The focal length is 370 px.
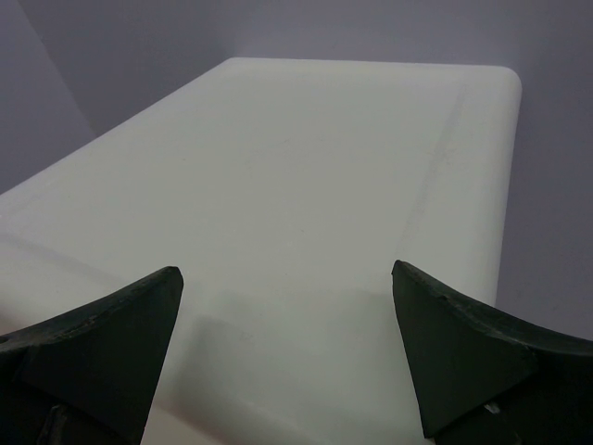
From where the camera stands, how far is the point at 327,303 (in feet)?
0.517

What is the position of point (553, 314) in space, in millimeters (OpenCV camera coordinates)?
(340, 119, 482)

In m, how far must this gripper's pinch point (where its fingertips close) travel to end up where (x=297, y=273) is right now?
0.023

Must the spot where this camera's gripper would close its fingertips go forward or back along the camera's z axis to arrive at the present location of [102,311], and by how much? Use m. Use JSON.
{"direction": "back", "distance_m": 0.054}

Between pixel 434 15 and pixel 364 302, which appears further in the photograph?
pixel 434 15

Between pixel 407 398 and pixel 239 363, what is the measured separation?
63 millimetres

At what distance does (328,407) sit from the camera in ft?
0.416

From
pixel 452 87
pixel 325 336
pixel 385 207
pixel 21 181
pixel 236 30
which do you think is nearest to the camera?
pixel 325 336

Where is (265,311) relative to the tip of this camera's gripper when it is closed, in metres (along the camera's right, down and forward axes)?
(-0.009, 0.018, 0.009)

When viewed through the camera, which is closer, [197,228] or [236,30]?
[197,228]

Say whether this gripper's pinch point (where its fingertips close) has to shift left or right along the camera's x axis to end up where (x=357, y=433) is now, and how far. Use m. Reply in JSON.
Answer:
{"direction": "right", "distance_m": 0.025}

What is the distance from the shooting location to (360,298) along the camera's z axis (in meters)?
0.157

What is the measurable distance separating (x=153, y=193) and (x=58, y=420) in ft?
0.591

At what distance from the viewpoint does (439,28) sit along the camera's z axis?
327 millimetres

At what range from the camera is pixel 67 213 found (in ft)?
0.764

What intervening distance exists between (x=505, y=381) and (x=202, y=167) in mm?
225

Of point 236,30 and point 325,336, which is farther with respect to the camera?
point 236,30

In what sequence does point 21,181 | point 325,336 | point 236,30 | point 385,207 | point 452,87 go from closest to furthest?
point 325,336 < point 385,207 < point 452,87 < point 236,30 < point 21,181

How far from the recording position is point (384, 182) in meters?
0.215

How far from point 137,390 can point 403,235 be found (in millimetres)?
130

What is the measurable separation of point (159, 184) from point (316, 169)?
0.105 metres

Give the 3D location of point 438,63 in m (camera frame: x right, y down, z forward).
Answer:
(0.132, -0.152, 0.342)

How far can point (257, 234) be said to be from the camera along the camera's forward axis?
195 millimetres

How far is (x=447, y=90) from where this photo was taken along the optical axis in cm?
29.5

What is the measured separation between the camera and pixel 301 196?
21.5 cm

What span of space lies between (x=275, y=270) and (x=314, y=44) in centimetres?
29.9

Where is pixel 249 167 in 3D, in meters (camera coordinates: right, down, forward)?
(-0.033, -0.039, 0.246)
